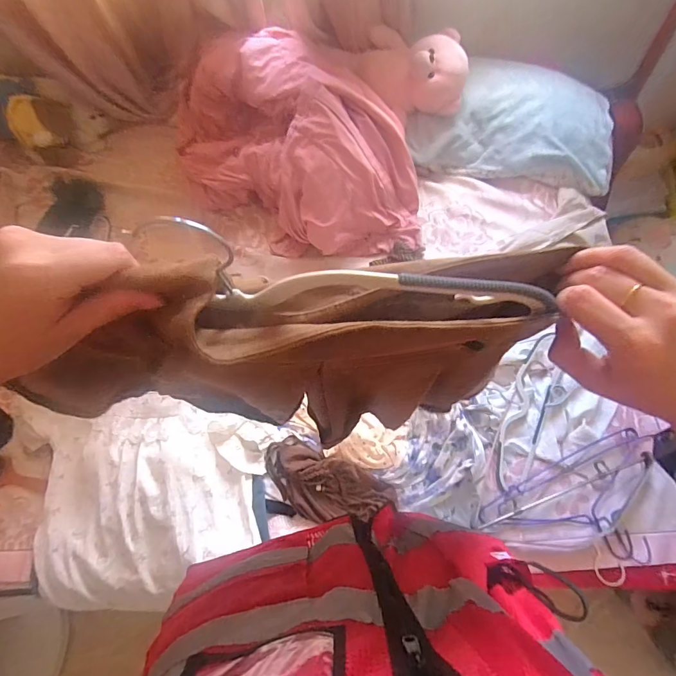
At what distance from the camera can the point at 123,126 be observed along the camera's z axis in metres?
1.307

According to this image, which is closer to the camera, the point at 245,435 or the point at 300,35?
the point at 245,435

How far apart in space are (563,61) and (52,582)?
6.185ft

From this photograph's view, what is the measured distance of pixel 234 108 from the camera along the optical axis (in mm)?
1136

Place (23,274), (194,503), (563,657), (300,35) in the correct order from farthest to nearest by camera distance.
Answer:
1. (300,35)
2. (194,503)
3. (563,657)
4. (23,274)

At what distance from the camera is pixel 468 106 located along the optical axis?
3.794ft

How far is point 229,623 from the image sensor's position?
1.031ft

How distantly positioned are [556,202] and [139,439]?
1.263 metres

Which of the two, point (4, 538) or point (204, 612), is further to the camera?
point (4, 538)

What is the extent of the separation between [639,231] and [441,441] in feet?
3.919

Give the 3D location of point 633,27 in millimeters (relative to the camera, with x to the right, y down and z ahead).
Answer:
(813, -855, 1123)

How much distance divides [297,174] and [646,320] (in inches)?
35.87

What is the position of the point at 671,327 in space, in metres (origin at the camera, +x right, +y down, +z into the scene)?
(0.180, -0.006, 0.220)

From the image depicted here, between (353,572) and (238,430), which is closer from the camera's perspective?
(353,572)

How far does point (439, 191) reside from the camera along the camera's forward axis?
1.205 m

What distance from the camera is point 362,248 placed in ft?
3.725

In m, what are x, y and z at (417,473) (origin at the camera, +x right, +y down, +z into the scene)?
(0.170, 0.289, 0.871)

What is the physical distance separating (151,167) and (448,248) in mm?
899

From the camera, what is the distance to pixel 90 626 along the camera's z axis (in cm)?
122.7

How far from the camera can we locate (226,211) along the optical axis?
1.199 metres

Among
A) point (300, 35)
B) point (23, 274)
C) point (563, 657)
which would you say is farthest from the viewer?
point (300, 35)

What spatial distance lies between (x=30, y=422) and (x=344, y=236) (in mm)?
872

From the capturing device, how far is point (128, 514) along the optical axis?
850 mm
